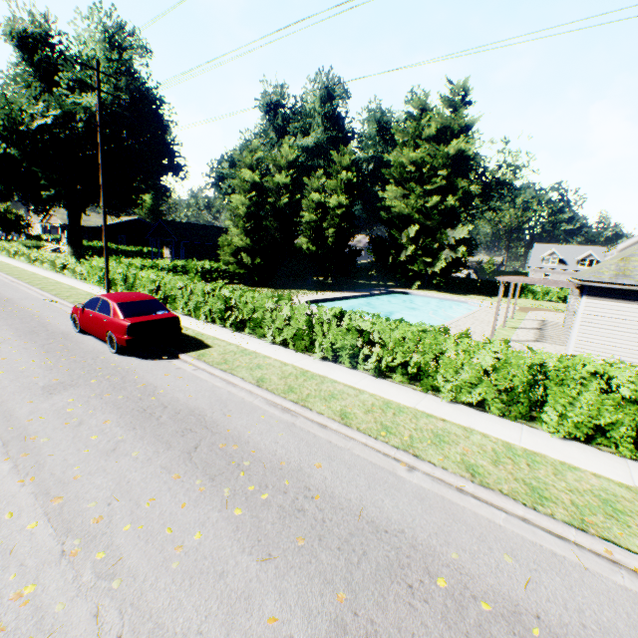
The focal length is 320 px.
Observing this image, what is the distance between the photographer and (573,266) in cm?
5453

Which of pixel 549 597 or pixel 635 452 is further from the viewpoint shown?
pixel 635 452

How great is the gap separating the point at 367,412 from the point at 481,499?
9.29 ft

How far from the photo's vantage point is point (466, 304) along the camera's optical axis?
34.2m

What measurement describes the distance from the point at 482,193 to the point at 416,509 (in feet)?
145

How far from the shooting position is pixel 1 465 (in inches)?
193

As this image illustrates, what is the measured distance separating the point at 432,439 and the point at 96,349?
10186 millimetres

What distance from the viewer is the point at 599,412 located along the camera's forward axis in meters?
6.61

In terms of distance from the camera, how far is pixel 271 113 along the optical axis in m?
47.2

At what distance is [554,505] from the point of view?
495 cm

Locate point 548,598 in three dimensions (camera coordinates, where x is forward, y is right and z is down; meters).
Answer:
(3.64, 2.62, 3.19)

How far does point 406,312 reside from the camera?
35594 millimetres

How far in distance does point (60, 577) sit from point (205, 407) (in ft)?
12.7

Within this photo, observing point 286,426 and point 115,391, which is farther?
point 115,391

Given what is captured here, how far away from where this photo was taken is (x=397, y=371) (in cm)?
933

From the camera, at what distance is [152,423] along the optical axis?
251 inches

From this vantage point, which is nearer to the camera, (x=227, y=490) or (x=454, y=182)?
(x=227, y=490)

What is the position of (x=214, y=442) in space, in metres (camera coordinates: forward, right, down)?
(5.95, -1.94, 2.30)

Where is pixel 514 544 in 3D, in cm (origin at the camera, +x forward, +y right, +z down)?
(432, 265, 306)

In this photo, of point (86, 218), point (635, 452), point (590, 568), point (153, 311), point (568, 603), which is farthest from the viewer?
point (86, 218)

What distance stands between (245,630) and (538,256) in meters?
70.6

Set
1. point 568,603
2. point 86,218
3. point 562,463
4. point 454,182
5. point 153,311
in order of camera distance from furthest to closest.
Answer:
point 86,218 → point 454,182 → point 153,311 → point 562,463 → point 568,603

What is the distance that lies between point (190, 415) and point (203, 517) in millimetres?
2845
